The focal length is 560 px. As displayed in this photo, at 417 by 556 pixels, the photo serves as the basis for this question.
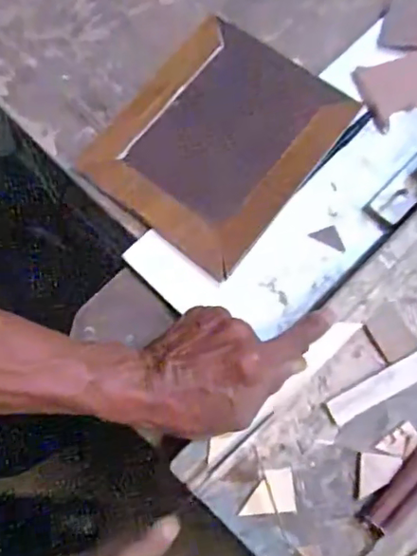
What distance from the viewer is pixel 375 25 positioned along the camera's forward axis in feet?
1.71

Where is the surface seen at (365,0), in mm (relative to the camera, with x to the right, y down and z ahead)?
(143, -253, 537)

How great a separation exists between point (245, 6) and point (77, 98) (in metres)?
0.18

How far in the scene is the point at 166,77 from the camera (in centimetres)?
49.7

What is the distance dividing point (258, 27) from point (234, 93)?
0.226 feet

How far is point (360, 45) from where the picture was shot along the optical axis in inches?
20.40

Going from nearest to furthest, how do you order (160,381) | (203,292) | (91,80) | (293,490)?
(160,381) → (293,490) → (203,292) → (91,80)

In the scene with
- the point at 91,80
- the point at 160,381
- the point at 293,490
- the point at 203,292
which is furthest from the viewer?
the point at 91,80

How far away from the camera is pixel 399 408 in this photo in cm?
41.8

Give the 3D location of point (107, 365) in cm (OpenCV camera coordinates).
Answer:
(-6.2, 5.4, 33.7)

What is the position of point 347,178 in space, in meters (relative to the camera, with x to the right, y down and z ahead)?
(0.116, -0.082, 0.479)

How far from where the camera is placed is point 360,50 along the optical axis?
0.52 metres

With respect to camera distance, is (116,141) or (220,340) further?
(116,141)

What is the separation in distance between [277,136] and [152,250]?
0.14m

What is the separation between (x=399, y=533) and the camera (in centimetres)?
38.6

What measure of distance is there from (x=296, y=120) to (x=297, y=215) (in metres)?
0.09

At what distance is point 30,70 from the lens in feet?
1.62

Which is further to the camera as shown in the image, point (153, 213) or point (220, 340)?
point (153, 213)

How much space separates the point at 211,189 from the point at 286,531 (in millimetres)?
271

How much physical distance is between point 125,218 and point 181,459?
0.20 metres

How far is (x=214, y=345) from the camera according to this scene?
0.36m

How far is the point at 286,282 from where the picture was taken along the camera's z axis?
0.46 meters
